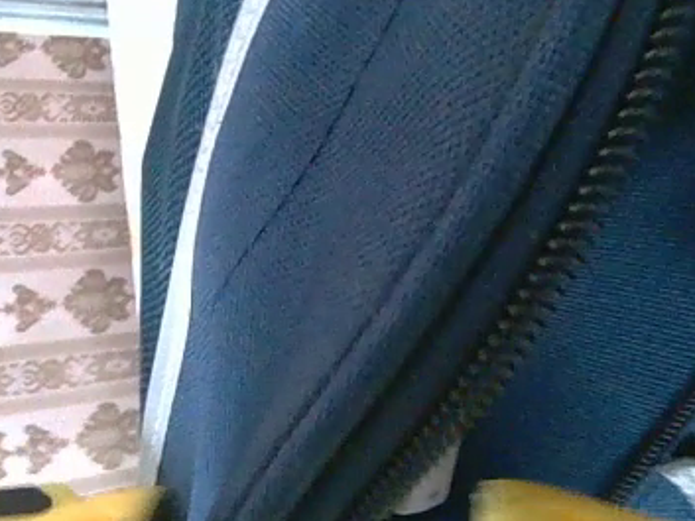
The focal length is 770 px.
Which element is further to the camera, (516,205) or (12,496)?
(12,496)

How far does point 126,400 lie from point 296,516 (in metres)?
0.770

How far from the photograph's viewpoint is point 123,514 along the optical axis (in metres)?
0.080

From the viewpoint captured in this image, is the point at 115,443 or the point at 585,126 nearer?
the point at 585,126

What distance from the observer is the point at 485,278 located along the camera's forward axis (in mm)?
72

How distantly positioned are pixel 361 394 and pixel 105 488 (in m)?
0.782

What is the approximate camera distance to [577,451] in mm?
150

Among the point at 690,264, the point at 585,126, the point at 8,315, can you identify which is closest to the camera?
the point at 585,126

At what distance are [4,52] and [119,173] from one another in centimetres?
17.4

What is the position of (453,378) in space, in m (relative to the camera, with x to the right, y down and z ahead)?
(0.010, 0.011, 0.074)

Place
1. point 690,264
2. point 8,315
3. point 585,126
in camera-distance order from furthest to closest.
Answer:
point 8,315
point 690,264
point 585,126

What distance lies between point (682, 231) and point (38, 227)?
757 mm

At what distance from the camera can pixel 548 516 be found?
8.1cm

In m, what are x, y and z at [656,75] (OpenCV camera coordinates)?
(0.027, -0.016, 0.067)

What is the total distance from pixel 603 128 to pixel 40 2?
33.17 inches

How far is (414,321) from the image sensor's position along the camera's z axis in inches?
2.94

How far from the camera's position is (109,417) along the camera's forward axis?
796 millimetres

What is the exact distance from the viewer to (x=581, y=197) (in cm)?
6.9

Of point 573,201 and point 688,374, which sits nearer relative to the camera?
point 573,201

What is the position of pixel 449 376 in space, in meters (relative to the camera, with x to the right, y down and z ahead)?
(0.010, 0.011, 0.074)

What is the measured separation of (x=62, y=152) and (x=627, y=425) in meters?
0.767

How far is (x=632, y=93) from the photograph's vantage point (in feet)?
0.221

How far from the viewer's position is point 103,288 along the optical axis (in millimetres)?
810
